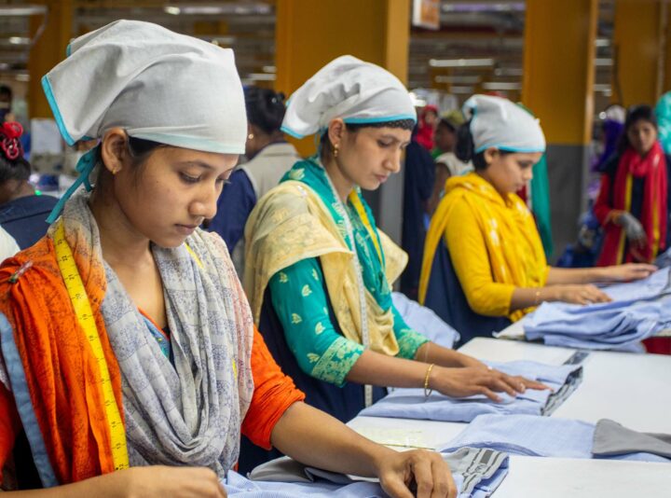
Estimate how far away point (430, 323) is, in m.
3.06
